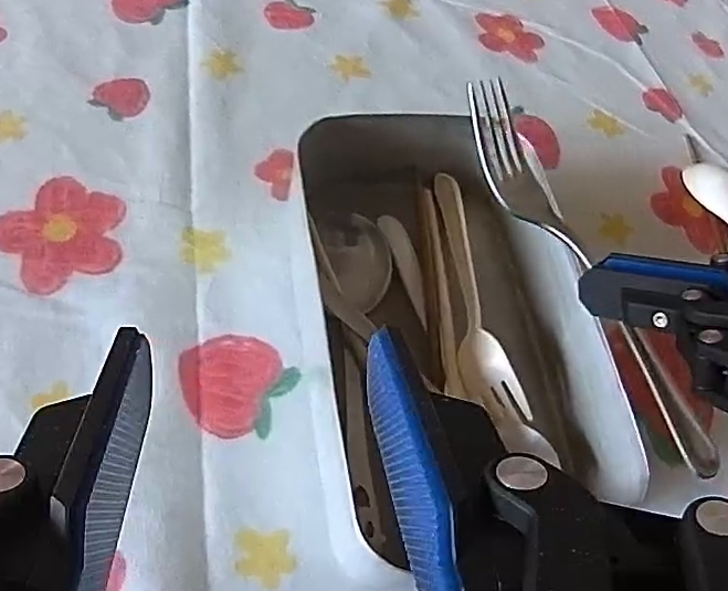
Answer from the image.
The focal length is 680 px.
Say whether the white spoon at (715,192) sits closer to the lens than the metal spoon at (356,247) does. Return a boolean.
false
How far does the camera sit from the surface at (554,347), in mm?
323 millimetres
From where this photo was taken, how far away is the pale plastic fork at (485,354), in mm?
299 millimetres
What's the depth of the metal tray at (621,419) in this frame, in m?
0.269 metres
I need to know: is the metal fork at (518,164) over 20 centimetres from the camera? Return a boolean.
true
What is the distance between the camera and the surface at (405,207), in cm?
36.0 centimetres
